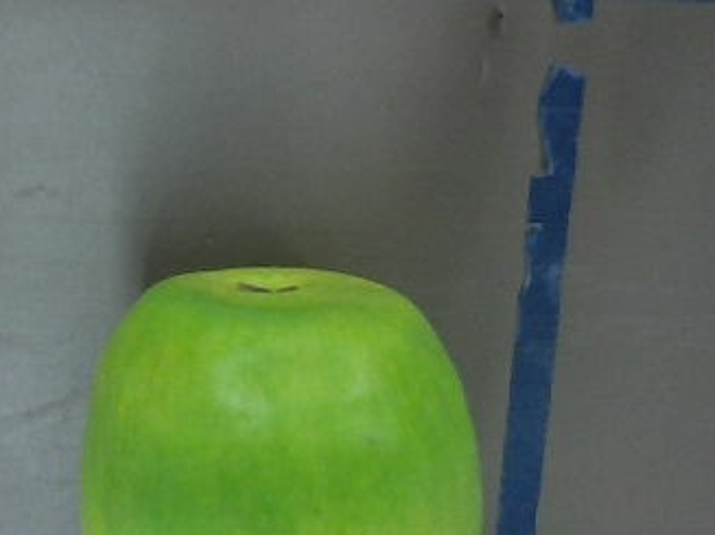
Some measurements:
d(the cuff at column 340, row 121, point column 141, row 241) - not in this picture
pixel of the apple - column 280, row 483
